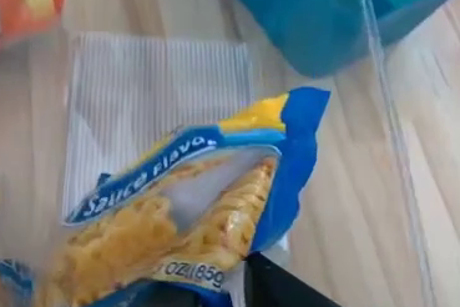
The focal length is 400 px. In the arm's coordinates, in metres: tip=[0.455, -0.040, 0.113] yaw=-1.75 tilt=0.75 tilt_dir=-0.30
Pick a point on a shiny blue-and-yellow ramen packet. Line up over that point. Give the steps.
Shiny blue-and-yellow ramen packet: at (165, 226)
Spot straight below the gripper: (226, 266)
Error right in the picture ≈ -0.018 m
Error up in the picture ≈ 0.008 m
Picture right, in the arm's axes = (cos(yaw), sin(yaw)) = (cos(-1.75), sin(-1.75)) = (-0.178, -0.984)
Picture up, in the arm's axes = (-sin(yaw), cos(yaw)) = (0.984, -0.178)
Move = error right × picture right + error up × picture up = -0.018 × (-0.178, -0.984) + 0.008 × (0.984, -0.178) = (0.011, 0.016) m
New position = tip + move = (0.455, -0.040) + (0.011, 0.016) = (0.466, -0.024) m
Length of the move = √(0.011² + 0.016²) = 0.019 m
Lined up before the move (within 0.02 m)? 0.019 < 0.02, so yes
